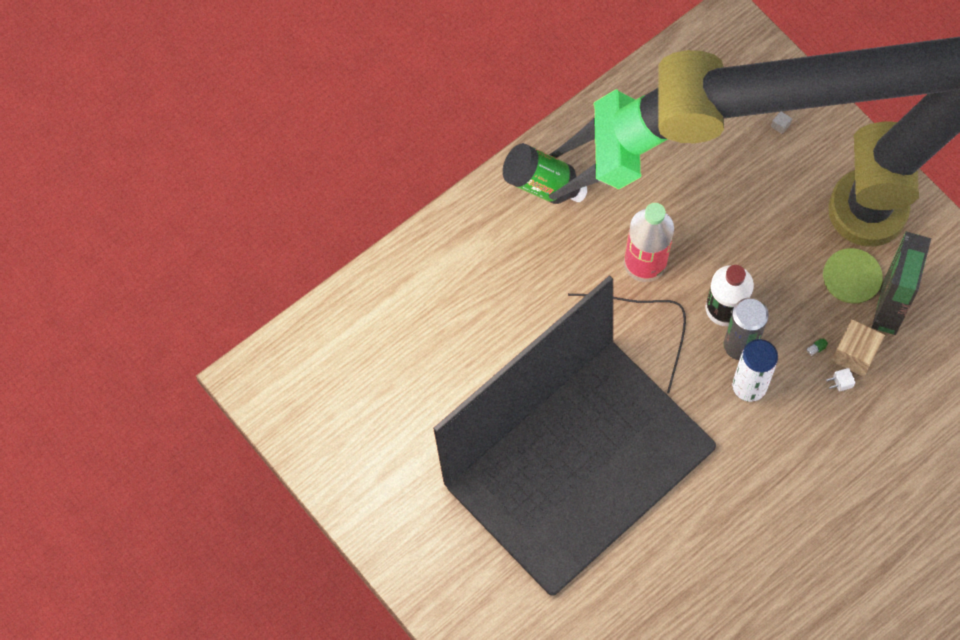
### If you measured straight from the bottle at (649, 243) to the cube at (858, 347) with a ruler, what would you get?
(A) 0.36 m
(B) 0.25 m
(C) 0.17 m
A

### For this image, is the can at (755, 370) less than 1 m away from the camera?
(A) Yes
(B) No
B

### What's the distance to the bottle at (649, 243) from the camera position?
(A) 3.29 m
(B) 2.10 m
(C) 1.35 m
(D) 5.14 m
A

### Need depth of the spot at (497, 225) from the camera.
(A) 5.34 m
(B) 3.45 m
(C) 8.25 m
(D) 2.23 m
B

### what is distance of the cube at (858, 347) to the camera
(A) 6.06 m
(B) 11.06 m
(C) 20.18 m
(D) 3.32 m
D

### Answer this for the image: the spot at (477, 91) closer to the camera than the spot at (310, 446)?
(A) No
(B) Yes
A

